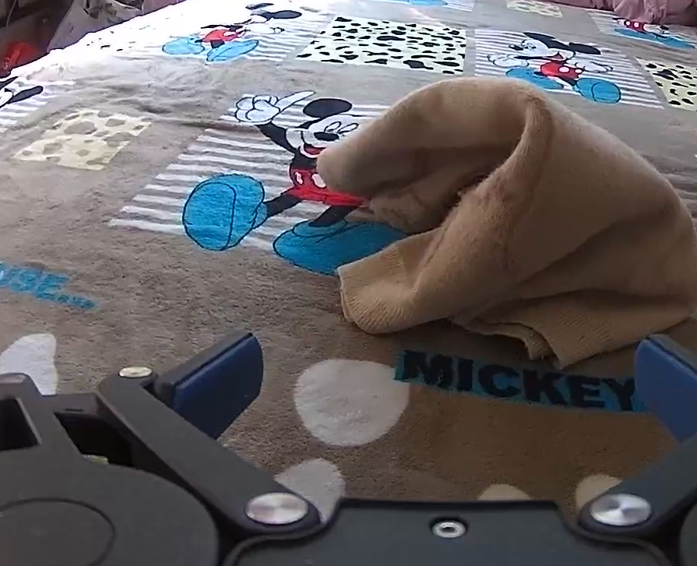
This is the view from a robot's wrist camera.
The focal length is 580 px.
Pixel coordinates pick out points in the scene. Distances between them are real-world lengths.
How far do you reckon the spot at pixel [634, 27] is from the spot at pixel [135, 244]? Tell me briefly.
About 122.8 cm.
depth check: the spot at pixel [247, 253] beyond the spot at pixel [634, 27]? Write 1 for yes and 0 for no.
0
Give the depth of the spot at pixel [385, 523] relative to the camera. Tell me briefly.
Looks like 6.2 cm.
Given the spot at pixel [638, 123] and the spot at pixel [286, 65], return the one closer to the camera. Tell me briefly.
The spot at pixel [638, 123], I think.
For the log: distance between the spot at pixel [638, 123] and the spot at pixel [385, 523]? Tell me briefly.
Looks like 77.2 cm.
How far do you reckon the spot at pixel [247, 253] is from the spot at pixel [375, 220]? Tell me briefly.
I get 11.5 cm.
